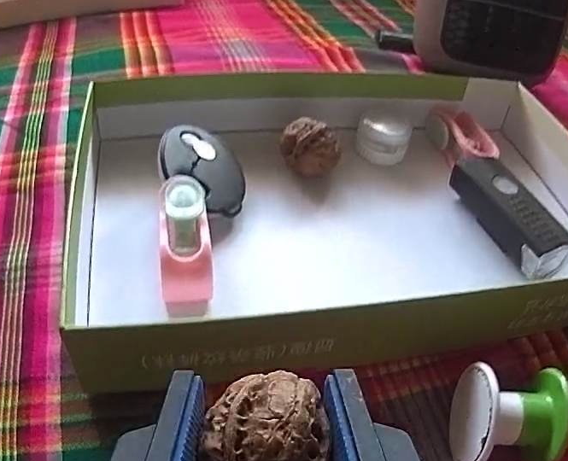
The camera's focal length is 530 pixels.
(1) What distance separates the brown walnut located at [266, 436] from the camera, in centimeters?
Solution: 9.7
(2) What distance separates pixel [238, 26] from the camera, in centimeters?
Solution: 38.7
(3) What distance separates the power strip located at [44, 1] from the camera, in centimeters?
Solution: 36.8
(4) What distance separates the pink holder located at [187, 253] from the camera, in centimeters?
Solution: 17.7
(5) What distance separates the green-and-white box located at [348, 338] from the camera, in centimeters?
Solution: 15.8
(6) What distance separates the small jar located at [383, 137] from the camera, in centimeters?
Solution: 25.2
